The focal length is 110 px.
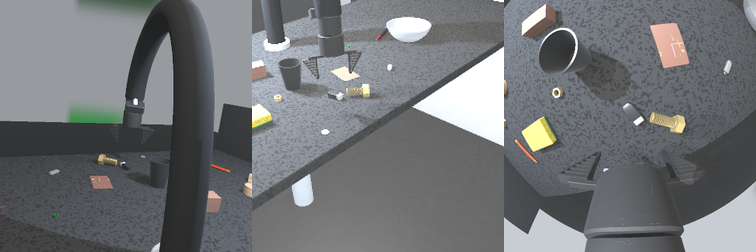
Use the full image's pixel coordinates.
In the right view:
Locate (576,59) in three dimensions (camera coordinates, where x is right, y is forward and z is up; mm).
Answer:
(-65, 111, 80)

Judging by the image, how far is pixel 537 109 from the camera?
20.8 cm

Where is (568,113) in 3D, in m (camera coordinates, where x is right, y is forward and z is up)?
(-0.126, 0.212, 0.026)

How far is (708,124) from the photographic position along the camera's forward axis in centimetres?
22.0

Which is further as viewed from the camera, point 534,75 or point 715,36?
point 534,75

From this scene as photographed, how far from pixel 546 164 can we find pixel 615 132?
0.260 meters

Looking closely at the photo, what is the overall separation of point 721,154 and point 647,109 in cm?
170.2

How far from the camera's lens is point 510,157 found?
0.945 feet

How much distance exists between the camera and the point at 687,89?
19.1 centimetres

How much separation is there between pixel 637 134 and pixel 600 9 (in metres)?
0.263

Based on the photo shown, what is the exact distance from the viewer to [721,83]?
0.181 m

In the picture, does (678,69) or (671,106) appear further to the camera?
(671,106)

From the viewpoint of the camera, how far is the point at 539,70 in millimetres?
172

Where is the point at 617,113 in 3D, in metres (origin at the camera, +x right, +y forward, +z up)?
(-0.024, 0.213, 0.023)

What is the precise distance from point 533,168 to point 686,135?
19.66 inches

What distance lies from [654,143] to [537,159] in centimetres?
35.6

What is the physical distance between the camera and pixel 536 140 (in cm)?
21.2

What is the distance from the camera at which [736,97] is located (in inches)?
7.50

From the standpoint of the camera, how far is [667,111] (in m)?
0.210

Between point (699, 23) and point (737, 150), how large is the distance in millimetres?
2043
